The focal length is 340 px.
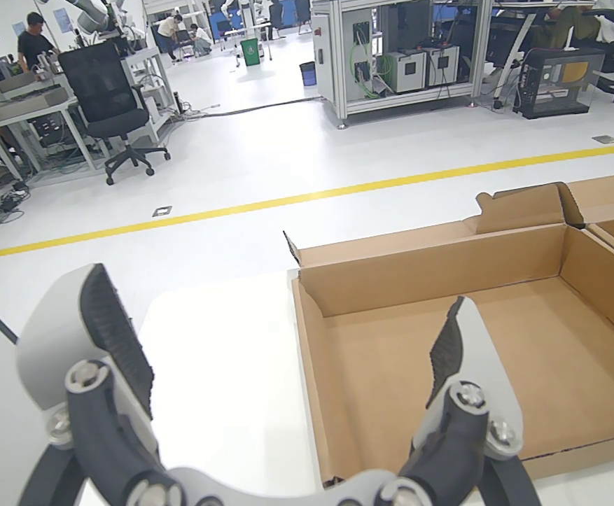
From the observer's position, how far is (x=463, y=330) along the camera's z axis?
102mm

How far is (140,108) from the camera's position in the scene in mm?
2830

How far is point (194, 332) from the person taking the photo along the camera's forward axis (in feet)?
1.352

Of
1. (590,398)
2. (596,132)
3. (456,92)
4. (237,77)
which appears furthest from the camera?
(237,77)

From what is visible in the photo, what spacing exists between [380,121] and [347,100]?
1.102 ft

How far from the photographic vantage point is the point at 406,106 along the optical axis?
126.75 inches

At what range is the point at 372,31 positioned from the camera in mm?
2730

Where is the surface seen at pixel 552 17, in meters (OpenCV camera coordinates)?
(1.873, -1.800, 2.658)

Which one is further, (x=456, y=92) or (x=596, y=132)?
(x=456, y=92)

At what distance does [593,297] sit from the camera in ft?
1.197

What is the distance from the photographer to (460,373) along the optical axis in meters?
0.089

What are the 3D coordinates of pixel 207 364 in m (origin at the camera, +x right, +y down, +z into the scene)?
(-0.116, 0.130, 0.375)

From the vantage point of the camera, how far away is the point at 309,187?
2.245m

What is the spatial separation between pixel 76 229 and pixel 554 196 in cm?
260.8

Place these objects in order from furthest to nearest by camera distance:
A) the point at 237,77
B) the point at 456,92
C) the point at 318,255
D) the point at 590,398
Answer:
the point at 237,77
the point at 456,92
the point at 318,255
the point at 590,398

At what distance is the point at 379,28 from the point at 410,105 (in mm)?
701

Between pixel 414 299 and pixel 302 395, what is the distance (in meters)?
0.173

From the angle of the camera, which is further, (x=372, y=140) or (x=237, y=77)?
(x=237, y=77)

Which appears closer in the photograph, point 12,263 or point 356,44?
point 12,263

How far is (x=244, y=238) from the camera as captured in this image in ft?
6.099

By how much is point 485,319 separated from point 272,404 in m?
0.247

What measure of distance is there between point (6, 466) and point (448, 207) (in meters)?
1.958

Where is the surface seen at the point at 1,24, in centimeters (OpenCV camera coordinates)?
(-328.3, -250.6, 329.2)
